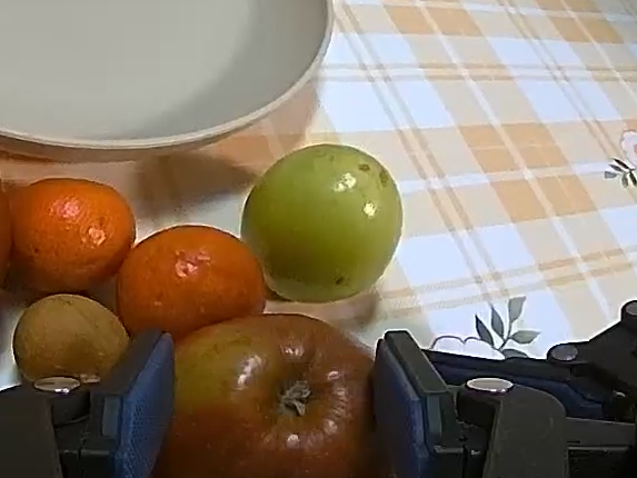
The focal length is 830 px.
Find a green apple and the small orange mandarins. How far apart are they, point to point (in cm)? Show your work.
Green apple: at (324, 221), depth ~ 22.7 cm
Small orange mandarins: at (190, 280), depth ~ 20.3 cm
Offset in the image plane ~ 3.7 cm
Depth offset = 22.7 - 20.3 = 2.4 cm
Total distance = sqrt(offset in the image plane**2 + depth offset**2) = sqrt(3.7**2 + 2.4**2) = 4.4 cm
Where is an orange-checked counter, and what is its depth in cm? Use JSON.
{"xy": [510, 25], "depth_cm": 40.2}
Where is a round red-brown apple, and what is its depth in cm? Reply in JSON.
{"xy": [282, 436], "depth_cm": 14.4}
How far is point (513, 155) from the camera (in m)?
0.332
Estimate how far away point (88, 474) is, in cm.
9.8
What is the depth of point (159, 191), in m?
0.263
